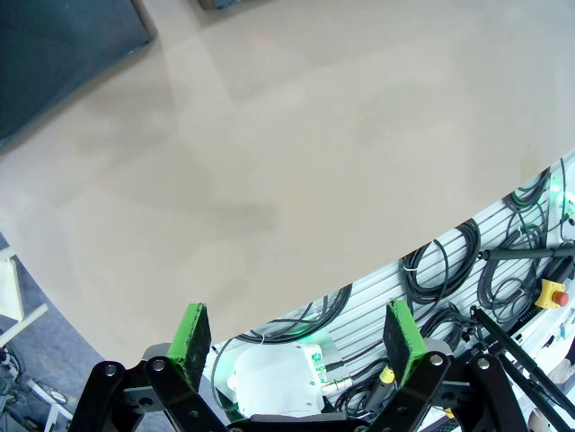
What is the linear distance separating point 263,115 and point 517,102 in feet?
1.004

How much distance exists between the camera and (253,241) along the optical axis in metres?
0.303

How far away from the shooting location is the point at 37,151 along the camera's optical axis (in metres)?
0.222

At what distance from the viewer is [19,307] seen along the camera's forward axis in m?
0.980

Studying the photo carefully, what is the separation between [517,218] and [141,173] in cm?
70.0

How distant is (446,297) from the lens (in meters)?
0.584

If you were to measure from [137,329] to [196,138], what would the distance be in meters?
0.216

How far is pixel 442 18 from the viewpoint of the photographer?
0.817 ft

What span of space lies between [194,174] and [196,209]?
32 mm

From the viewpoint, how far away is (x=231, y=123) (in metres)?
0.255

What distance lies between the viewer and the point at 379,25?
0.244m

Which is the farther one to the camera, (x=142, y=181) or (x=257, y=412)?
(x=257, y=412)

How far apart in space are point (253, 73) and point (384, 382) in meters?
0.647

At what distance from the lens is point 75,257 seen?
0.269 metres

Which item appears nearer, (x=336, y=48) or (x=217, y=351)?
(x=336, y=48)

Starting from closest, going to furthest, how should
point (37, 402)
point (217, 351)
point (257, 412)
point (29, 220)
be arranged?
point (29, 220) < point (257, 412) < point (217, 351) < point (37, 402)

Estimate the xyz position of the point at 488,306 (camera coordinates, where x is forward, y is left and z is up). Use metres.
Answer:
(0.660, -0.489, -0.213)

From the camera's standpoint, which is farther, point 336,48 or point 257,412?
point 257,412

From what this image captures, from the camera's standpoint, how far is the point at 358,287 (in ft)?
1.777

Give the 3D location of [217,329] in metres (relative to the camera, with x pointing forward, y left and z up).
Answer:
(0.337, 0.075, -0.122)

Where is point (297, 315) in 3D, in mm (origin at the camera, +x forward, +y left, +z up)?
(526, -19, -162)

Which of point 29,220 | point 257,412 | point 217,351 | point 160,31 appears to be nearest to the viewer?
point 160,31

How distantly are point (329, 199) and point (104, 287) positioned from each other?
24.1 cm
